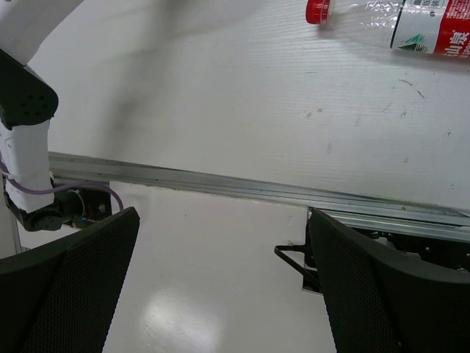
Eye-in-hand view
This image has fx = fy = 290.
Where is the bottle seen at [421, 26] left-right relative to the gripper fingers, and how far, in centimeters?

About 18.2 centimeters to the right.

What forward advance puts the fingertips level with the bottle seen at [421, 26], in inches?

About 8.0 inches, forward only.

